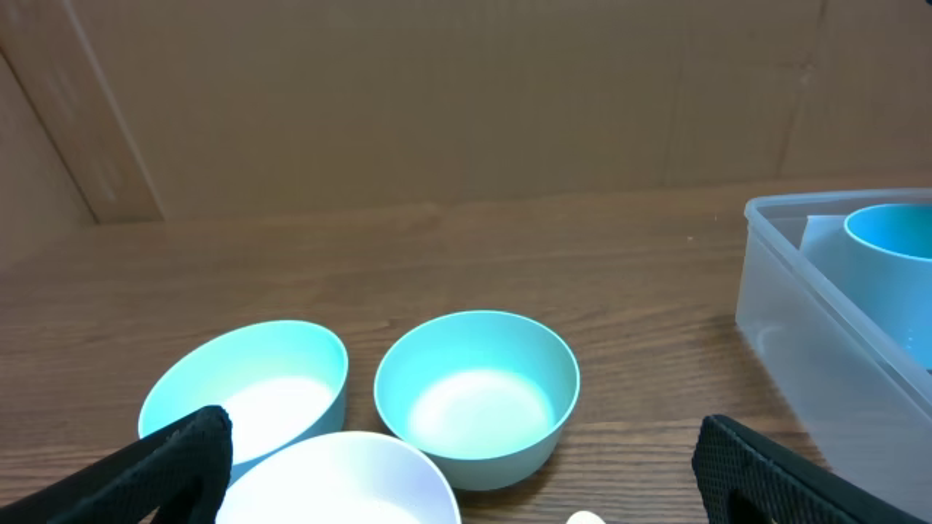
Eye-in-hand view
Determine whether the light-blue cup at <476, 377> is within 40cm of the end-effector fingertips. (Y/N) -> Y
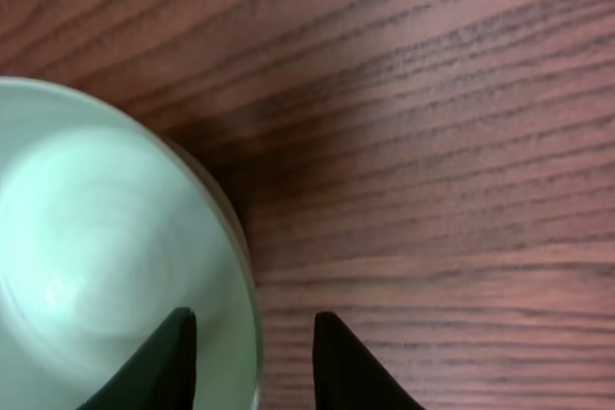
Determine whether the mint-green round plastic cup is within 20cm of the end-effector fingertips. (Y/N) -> Y
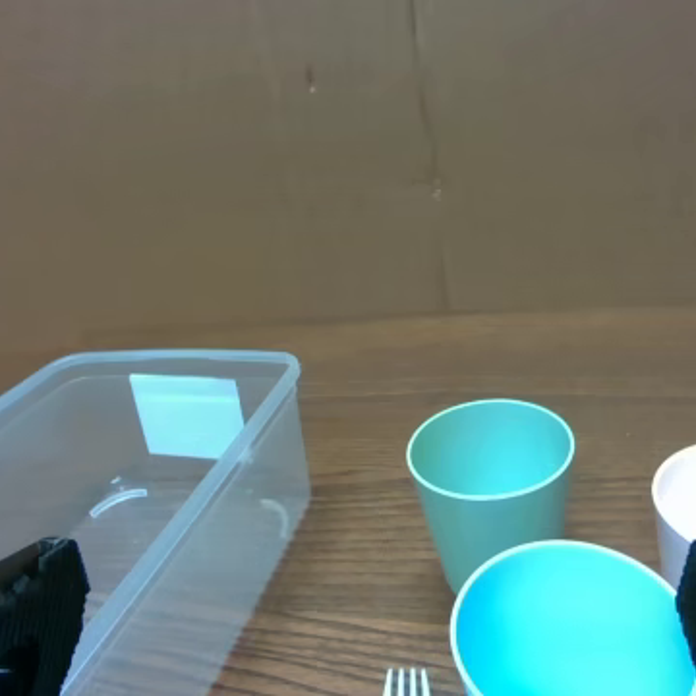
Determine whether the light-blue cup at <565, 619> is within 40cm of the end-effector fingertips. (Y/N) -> Y
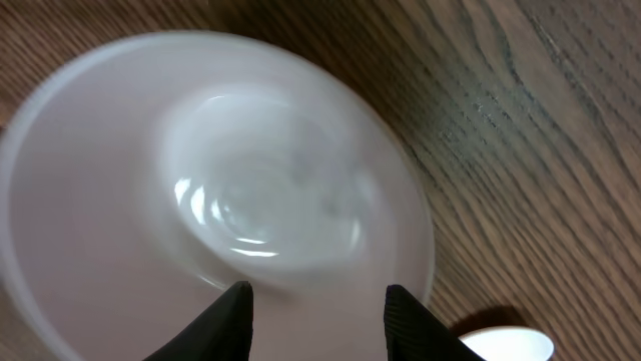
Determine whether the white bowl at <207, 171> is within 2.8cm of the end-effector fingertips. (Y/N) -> N
